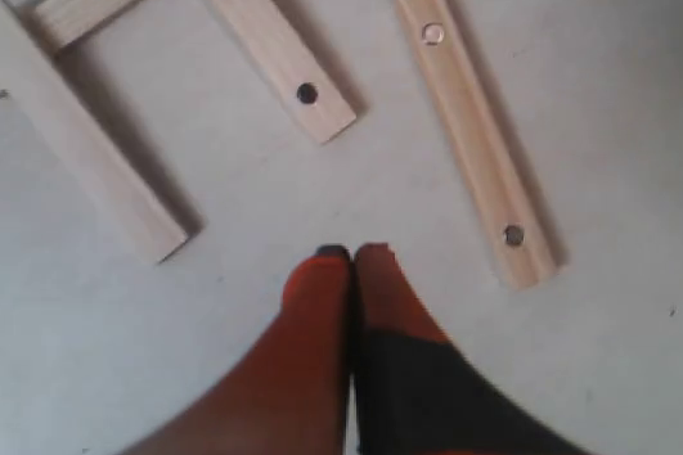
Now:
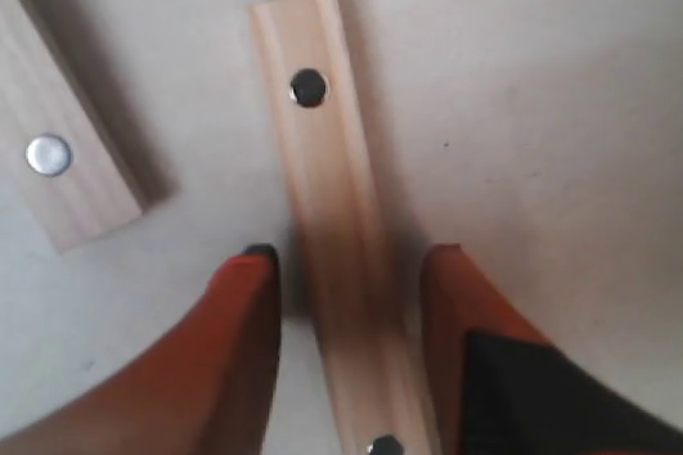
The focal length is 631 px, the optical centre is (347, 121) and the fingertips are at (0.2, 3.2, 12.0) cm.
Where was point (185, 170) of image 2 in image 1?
[374, 95]
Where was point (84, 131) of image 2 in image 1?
[321, 78]
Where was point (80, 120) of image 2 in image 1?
[319, 72]
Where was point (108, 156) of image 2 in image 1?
[335, 90]
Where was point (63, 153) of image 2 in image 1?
[313, 91]
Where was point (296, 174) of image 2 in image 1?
[435, 84]
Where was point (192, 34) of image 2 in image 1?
[365, 22]
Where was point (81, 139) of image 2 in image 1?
[321, 83]
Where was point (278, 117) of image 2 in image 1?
[419, 54]
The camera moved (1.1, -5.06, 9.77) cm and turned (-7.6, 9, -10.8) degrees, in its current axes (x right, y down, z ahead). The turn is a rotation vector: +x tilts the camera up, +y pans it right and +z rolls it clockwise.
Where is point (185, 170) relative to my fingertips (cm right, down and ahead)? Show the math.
Same point in image 1: (374, 95)
Lens distortion: small
Corrected for the turn = (374, 95) rotated by (7.6, -9, 10.8) degrees = (287, 6)
Shift in y = 6 − 170 = -164 px
Pixels from centre = 6 − 121 = -115 px
Depth = (focal length × move down − pixels from centre × move ahead) / shift = (631 × (-5.06) − (-115) × 9.77) / (-164) = (-3192.86 − (-1123.55)) / (-164) = -2069.31 / (-164) = 12.6 cm
Right of the camera = (x − centre x) × depth / focal length = (185 − 347) × 12.6 / 631 = -3.2 cm
Down from the camera = (y − centre y) × depth / focal length = (170 − 121) × 12.6 / 631 = 1.0 cm
From the fingertips = (right, down, depth) − fingertips = (-3.2, 1.0, 12.6) − (0.2, 3.2, 12.0) = (-3.4, -2.2, 0.6) cm
Is that point where the fingertips would close? no
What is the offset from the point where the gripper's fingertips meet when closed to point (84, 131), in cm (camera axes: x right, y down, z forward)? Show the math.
Same point in image 1: (321, 78)
Lens distortion: small
Corrected for the turn = (321, 78) rotated by (7.6, -9, 10.8) degrees = (236, -22)
Shift in y = -22 − 131 = -153 px
Pixels from centre = -22 − 121 = -143 px
Depth = (focal length × move down − pixels from centre × move ahead) / shift = (631 × (-5.06) − (-143) × 9.77) / (-153) = (-3192.86 − (-1397.11)) / (-153) = -1795.75 / (-153) = 11.7 cm
Right of the camera = (x − centre x) × depth / focal length = (84 − 347) × 11.7 / 631 = -4.9 cm
Down from the camera = (y − centre y) × depth / focal length = (131 − 121) × 11.7 / 631 = 0.2 cm
From the fingertips = (right, down, depth) − fingertips = (-4.9, 0.2, 11.7) − (0.2, 3.2, 12.0) = (-5.1, -3.0, -0.3) cm
Is that point where the fingertips would close? no
